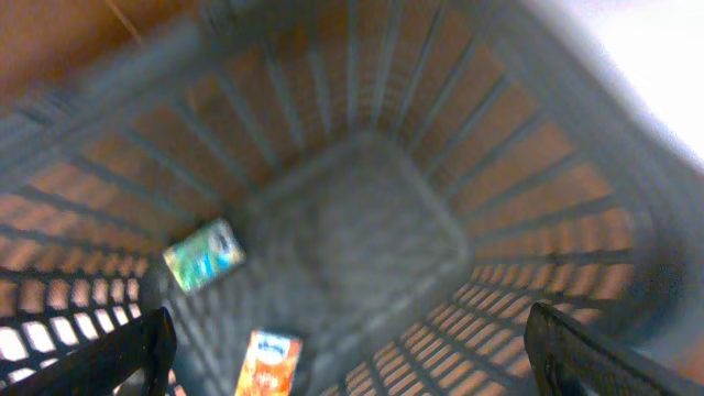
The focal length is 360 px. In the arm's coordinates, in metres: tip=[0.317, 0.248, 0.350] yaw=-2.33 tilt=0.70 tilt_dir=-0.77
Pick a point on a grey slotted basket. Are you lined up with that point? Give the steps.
Grey slotted basket: pixel (443, 188)
Where the gripper would land if lowered straight down: (346, 297)
Error right in the image ≈ 0.109 m
Error up in the image ≈ 0.121 m
Image right, in the arm's axes = (cos(yaw), sin(yaw)) = (cos(-2.33), sin(-2.33)) = (-0.688, -0.725)
Image up, in the arm's axes = (-sin(yaw), cos(yaw)) = (0.725, -0.688)
Move = error right × image right + error up × image up = 0.109 × (-0.688, -0.725) + 0.121 × (0.725, -0.688) = (0.013, -0.162) m
New position = tip + move = (0.317, 0.248) + (0.013, -0.162) = (0.330, 0.086) m
Length of the move = √(0.013² + (-0.162)²) = 0.163 m
Lined up (within 0.02 m)? 0.163 ≥ 0.02, so no
